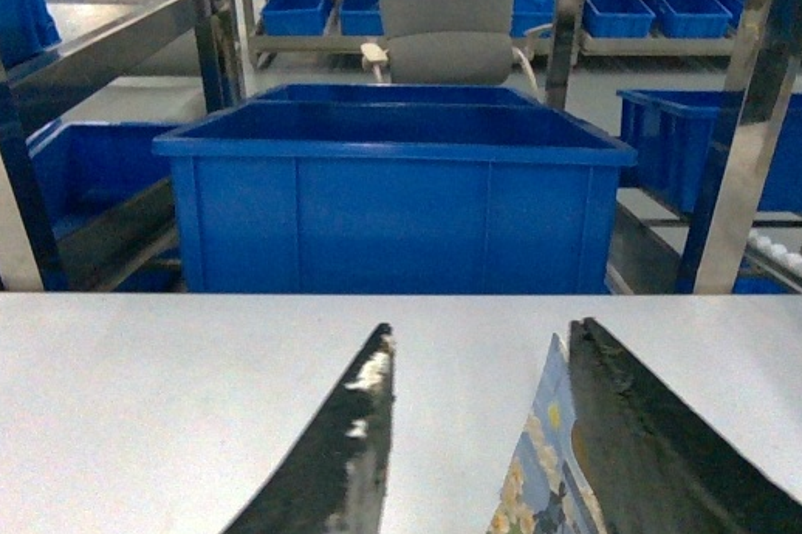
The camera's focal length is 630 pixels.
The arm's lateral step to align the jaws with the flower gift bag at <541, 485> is 46 mm to the right.
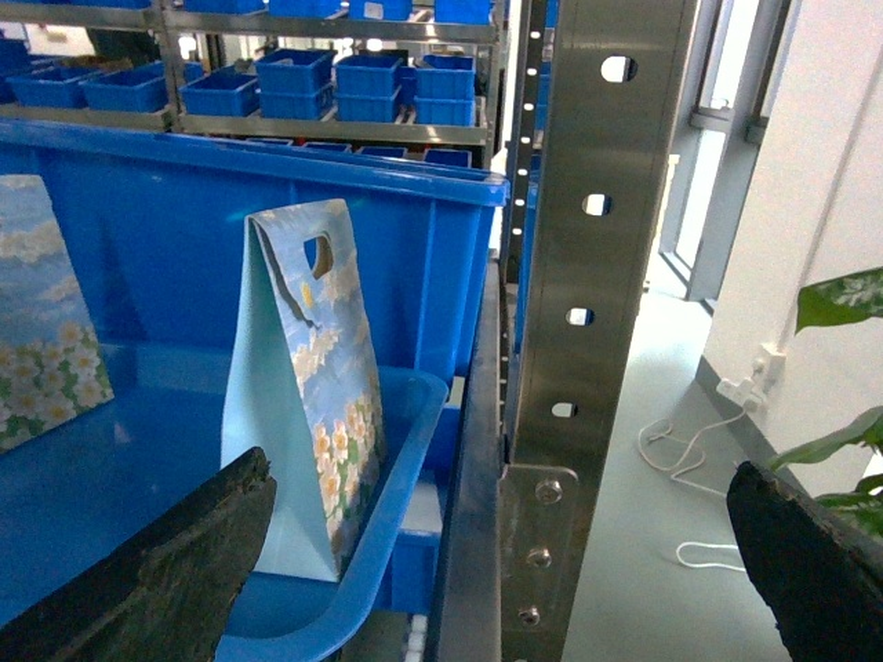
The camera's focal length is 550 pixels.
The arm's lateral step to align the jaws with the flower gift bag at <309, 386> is 71 mm to the left.
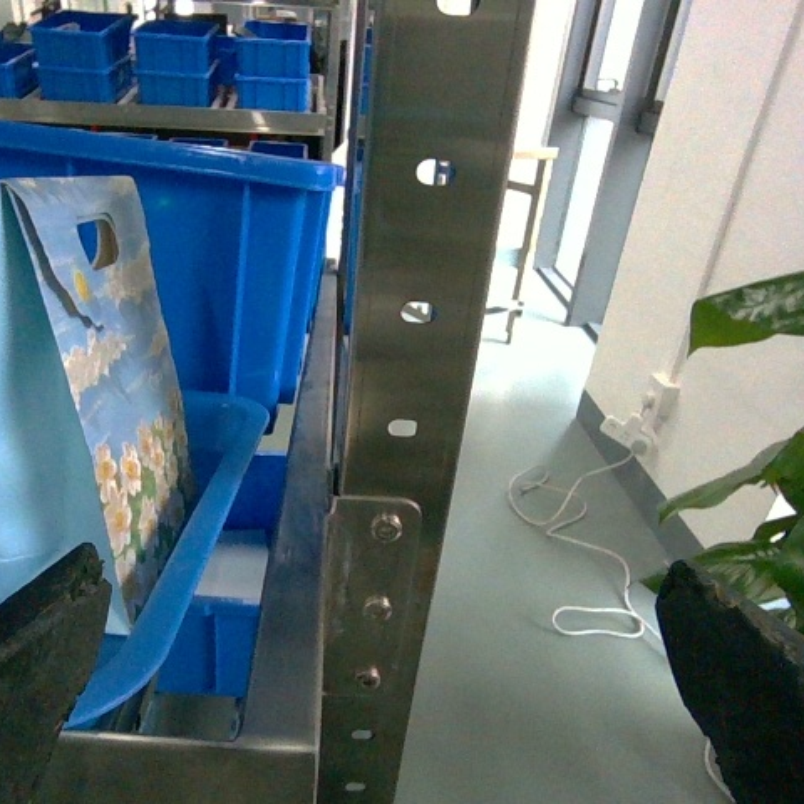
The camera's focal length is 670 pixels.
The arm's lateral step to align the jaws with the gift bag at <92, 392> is 91 mm to the left.
